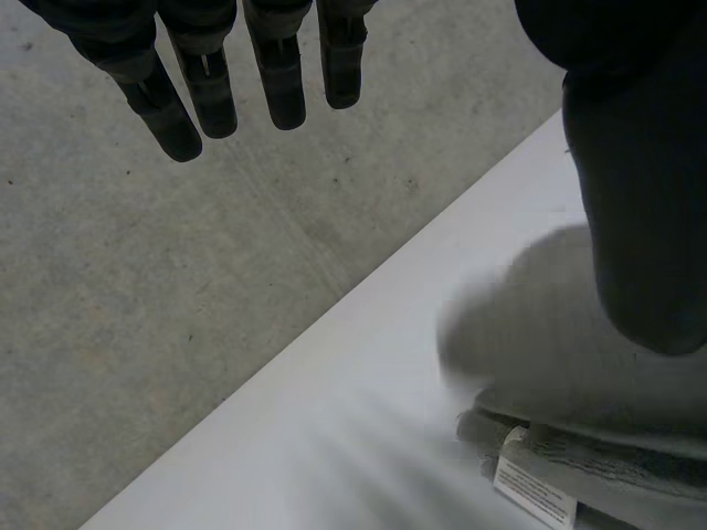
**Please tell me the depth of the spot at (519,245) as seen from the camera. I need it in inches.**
19 inches.

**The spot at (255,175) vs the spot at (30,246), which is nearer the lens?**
The spot at (30,246).

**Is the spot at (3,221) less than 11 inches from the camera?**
No.

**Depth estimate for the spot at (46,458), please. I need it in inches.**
21 inches.

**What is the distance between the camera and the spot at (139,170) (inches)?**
22 inches.

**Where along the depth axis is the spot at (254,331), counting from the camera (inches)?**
25 inches.

